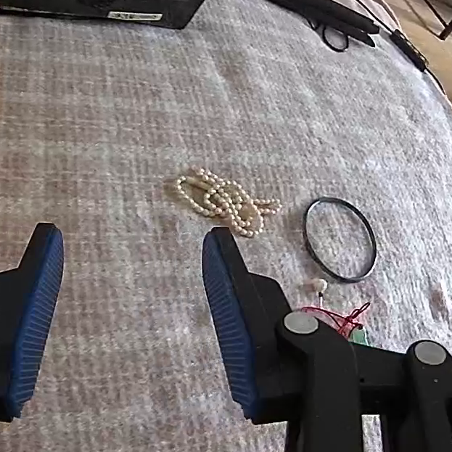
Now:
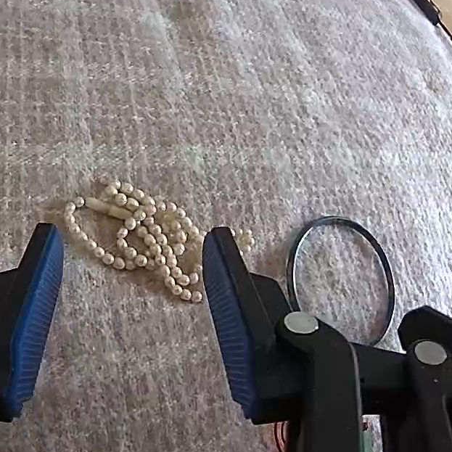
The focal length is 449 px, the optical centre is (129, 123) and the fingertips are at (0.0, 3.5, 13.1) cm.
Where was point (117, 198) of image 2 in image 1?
[203, 177]
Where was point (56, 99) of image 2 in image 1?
[163, 123]
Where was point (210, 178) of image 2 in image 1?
[253, 170]
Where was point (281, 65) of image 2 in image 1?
[296, 105]
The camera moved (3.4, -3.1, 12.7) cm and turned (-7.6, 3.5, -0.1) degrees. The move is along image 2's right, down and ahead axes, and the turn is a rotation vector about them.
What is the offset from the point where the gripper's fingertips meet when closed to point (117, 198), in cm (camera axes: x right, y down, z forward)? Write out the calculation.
Same point in image 1: (203, 177)
Lens distortion: small
Without the rotation = (203, 177) rotated by (7.6, -3.5, 0.1) degrees = (175, 117)
Disparity in y = 117 - 198 = -81 px
Pixels from centre = 117 - 123 = -6 px
Depth = (focal length × move down - pixels from centre × move ahead) / disparity = (449 × (-3.1) - (-6) × 12.7) / (-81) = (-1391.9 - (-76.2)) / (-81) = -1315.7 / (-81) = 16.2 cm
Right of the camera = (x - centre x) × depth / focal length = (117 - 129) × 16.2 / 449 = -0.4 cm
Down from the camera = (y - centre y) × depth / focal length = (198 - 123) × 16.2 / 449 = 2.7 cm
From the fingertips = (right, down, depth) - fingertips = (-0.4, 2.7, 16.2) - (0.0, 3.5, 13.1) = (-0.4, -0.8, 3.1) cm
Between the fingers? no
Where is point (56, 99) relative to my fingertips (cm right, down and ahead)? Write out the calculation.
Same point in image 1: (163, 123)
Lens distortion: small
Without the rotation = (163, 123) rotated by (7.6, -3.5, 0.1) degrees = (136, 63)
Disparity in x = 136 - 56 = 80 px
Pixels from centre = 136 - 129 = 7 px
Depth = (focal length × move right - pixels from centre × move ahead) / disparity = (449 × 3.4 - 7 × 12.7) / 80 = (1526.6 - 88.9) / 80 = 1437.7 / 80 = 18.0 cm
Right of the camera = (x - centre x) × depth / focal length = (56 - 129) × 18.0 / 449 = -2.9 cm
Down from the camera = (y - centre y) × depth / focal length = (99 - 123) × 18.0 / 449 = -1.0 cm
From the fingertips = (right, down, depth) - fingertips = (-2.9, -1.0, 18.0) - (0.0, 3.5, 13.1) = (-2.9, -4.5, 4.9) cm
Between the fingers? no
